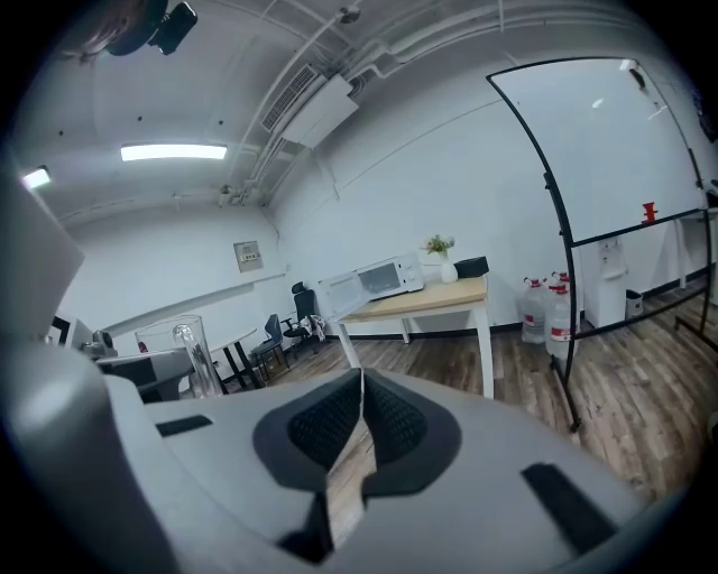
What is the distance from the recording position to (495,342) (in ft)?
4.434

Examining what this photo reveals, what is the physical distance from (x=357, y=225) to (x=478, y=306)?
1.828m

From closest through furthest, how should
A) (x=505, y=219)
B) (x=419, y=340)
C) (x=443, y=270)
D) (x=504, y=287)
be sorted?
1. (x=443, y=270)
2. (x=505, y=219)
3. (x=504, y=287)
4. (x=419, y=340)

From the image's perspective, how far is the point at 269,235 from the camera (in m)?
3.248

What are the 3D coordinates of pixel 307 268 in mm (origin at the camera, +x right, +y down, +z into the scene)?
(-977, -331, 2975)

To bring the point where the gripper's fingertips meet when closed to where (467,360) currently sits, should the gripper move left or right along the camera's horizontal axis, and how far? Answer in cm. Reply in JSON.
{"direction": "right", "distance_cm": 94.7}

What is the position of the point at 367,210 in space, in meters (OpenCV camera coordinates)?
(0.067, -0.958, 2.009)

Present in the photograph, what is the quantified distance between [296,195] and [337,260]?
151.3 cm

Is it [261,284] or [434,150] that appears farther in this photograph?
[261,284]

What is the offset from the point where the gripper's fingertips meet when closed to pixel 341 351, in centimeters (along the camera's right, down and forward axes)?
(-30.7, 94.3, 239.5)

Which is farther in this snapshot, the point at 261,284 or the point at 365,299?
the point at 261,284

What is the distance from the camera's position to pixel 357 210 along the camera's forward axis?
6.860 feet

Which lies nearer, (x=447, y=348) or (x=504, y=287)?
(x=504, y=287)

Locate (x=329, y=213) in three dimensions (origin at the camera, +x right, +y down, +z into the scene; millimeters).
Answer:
(-489, -1096, 2394)

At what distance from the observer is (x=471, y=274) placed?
0.913 metres

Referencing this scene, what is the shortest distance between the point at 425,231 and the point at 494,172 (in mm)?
884

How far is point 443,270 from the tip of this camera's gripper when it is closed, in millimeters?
1032

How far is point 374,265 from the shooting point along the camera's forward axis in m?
1.184

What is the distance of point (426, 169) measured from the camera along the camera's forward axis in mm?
1479

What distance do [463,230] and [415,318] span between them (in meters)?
1.138

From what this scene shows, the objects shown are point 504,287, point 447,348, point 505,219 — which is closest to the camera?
point 505,219

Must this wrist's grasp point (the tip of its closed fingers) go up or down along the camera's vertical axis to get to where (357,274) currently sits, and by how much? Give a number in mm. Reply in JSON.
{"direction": "up", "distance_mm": 147}

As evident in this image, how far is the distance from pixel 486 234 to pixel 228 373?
13.233ft

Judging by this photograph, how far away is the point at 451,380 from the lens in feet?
3.804

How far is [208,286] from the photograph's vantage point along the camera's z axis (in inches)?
89.13

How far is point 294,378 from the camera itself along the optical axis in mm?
2026

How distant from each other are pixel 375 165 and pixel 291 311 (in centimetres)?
299.9
